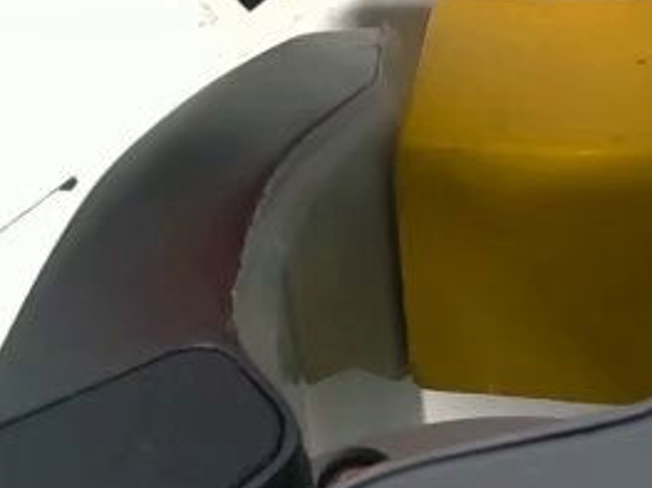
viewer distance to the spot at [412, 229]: 11 cm
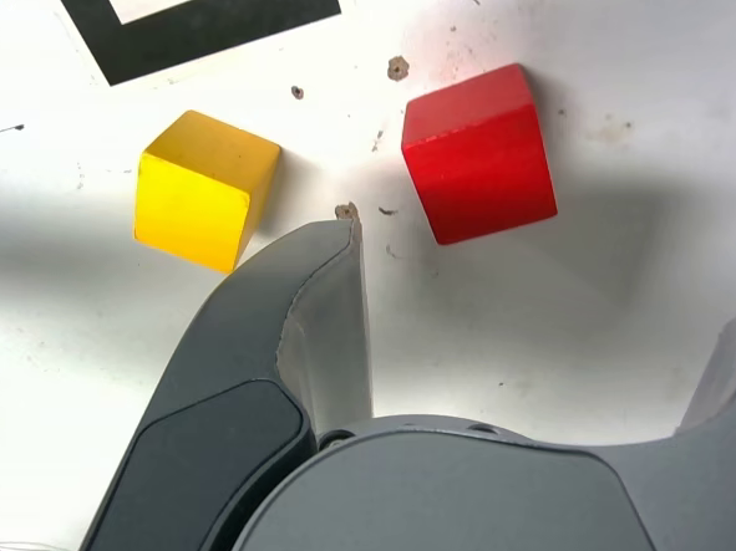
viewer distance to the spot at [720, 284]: 21 cm
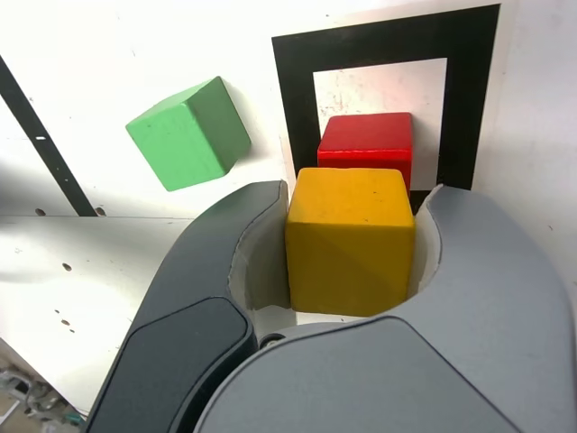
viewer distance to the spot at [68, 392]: 57 cm
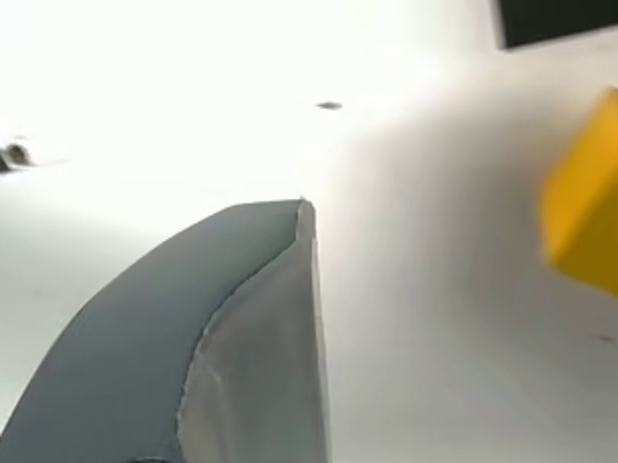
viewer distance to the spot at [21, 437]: 8 cm
